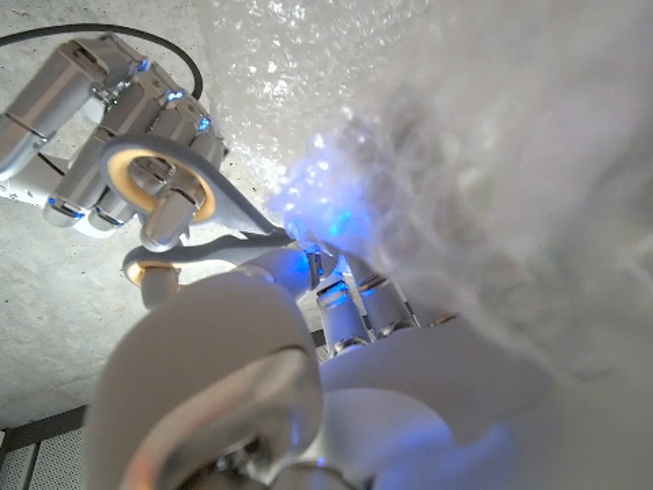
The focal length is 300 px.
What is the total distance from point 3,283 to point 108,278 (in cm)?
21.2

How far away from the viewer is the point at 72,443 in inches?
47.12

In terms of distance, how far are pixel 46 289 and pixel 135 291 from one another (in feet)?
0.634

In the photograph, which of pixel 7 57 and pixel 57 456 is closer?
pixel 7 57

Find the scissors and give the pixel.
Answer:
(234, 206)

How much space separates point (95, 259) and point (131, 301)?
0.175m

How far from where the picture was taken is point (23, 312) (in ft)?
3.080

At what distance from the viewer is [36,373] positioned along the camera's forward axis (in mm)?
1101

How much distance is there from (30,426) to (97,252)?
0.911 metres

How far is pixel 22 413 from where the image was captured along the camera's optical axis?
47.59 inches

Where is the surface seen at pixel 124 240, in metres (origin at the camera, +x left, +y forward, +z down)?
(0.528, 0.874, -0.010)

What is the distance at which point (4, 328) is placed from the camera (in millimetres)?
959

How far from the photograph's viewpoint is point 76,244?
0.849 m

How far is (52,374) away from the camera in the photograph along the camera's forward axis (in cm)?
112.2

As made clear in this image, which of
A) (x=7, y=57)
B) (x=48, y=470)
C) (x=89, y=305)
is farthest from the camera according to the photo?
(x=48, y=470)

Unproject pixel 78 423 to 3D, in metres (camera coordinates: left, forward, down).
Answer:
(0.907, 1.226, 0.612)

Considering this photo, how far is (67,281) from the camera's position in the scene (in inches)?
35.79
